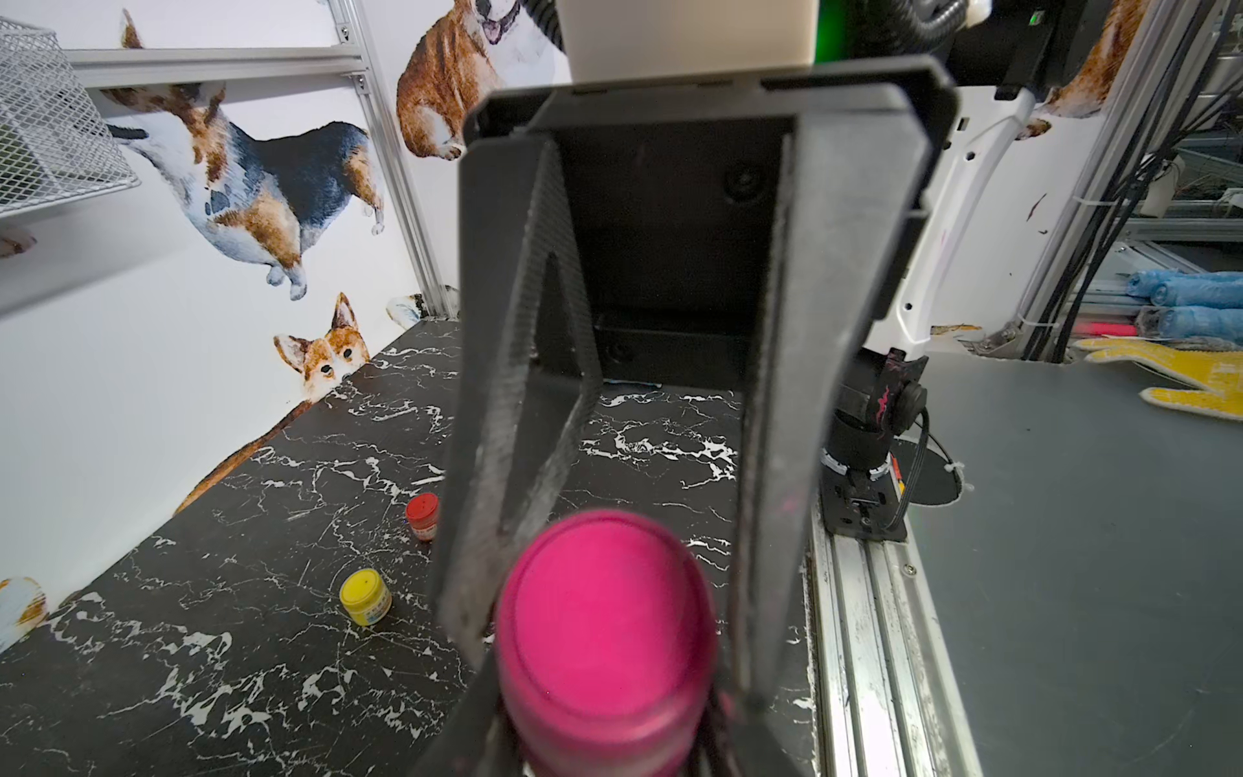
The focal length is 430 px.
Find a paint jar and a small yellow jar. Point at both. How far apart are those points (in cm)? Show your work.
Paint jar: pixel (425, 506), depth ~ 44.7 cm
Small yellow jar: pixel (364, 592), depth ~ 38.1 cm
Gap in the image plane ~ 5.8 cm
Depth gap = 44.7 - 38.1 = 6.6 cm
Straight-line distance = sqrt(gap in the image plane**2 + depth gap**2) = sqrt(5.8**2 + 6.6**2) = 8.8 cm
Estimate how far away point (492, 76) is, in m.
0.686
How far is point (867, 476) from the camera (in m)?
0.459
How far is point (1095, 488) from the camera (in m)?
0.449
